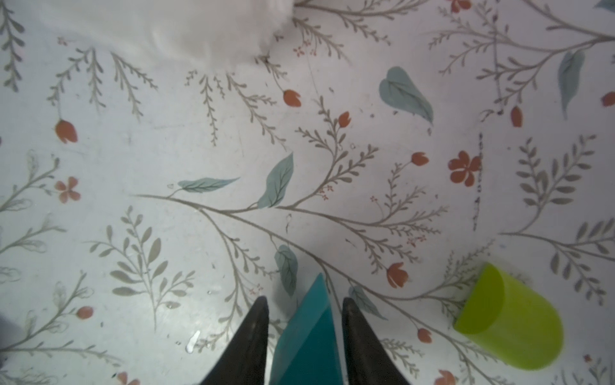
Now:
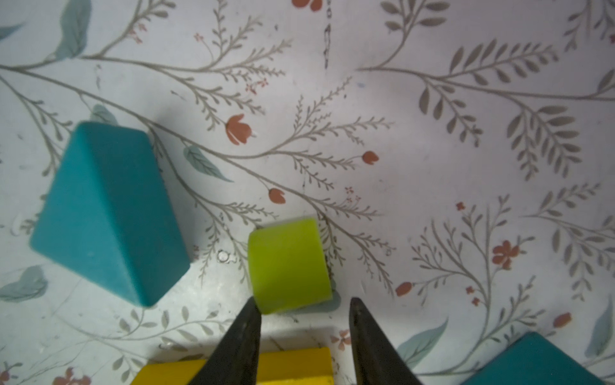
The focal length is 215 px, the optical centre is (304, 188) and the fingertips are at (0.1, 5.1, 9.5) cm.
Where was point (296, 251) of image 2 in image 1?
out of view
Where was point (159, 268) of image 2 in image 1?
out of view
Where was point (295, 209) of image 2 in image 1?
[439, 349]
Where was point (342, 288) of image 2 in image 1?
out of view
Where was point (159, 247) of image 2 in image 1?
out of view
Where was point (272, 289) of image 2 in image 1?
out of view
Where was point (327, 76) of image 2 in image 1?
[475, 237]
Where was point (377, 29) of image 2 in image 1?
[516, 203]
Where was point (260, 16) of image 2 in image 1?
[424, 187]
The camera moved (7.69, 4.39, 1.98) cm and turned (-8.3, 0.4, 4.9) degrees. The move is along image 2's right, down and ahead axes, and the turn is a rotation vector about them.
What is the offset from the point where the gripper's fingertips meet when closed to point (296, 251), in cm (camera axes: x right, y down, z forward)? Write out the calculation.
Match in image 1: out of view, so can't triangulate
Depth ≈ 8.6 cm
Right of the camera ≈ -0.3 cm
Down from the camera ≈ 2.3 cm
Offset = (right, down, depth) − fingertips = (-0.3, 2.3, 8.6) − (0.1, 5.1, 9.5) = (-0.4, -2.8, -0.9) cm
Between the fingers? no
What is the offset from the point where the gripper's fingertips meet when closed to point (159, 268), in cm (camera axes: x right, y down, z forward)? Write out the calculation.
Match in image 1: out of view, so can't triangulate
Depth ≈ 8.0 cm
Right of the camera ≈ -5.4 cm
Down from the camera ≈ 2.8 cm
Offset = (right, down, depth) − fingertips = (-5.4, 2.8, 8.0) − (0.1, 5.1, 9.5) = (-5.5, -2.3, -1.5) cm
Between the fingers? no
